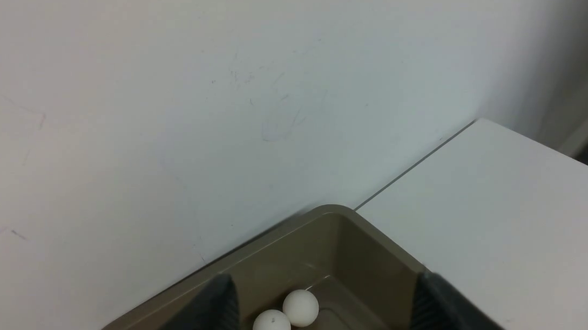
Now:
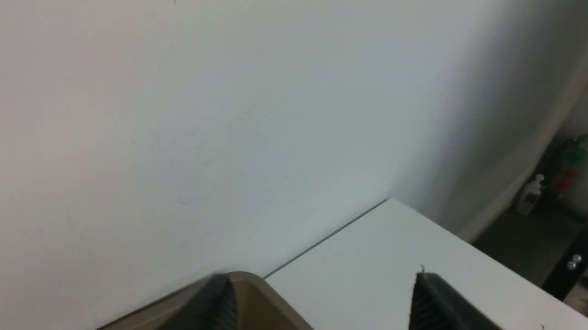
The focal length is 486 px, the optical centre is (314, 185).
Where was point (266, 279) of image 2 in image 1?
[357, 210]
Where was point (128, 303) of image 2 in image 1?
[229, 240]
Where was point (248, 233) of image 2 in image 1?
[334, 166]
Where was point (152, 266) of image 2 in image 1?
[247, 204]
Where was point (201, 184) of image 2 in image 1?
[284, 119]
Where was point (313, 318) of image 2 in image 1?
[408, 246]
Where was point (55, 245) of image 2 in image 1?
[156, 189]
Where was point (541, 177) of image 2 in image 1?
out of view
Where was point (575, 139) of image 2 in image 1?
out of view
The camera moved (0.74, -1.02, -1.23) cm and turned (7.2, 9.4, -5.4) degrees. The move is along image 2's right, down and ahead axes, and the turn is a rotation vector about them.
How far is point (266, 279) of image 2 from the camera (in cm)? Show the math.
In image 1: (357, 210)
Lens distortion: small
Without the rotation = (357, 210) rotated by (-7.2, -9.4, 5.4) degrees = (272, 272)
Disparity in y = 272 - 279 = -7 px, too small to triangulate
Estimated depth ≈ 70.2 cm
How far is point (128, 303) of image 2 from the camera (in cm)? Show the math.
In image 1: (229, 240)
Lens distortion: small
Without the rotation = (229, 240) rotated by (-7.2, -9.4, 5.4) degrees = (132, 294)
Disparity in y = 294 - 303 = -9 px, too small to triangulate
Estimated depth ≈ 50.2 cm
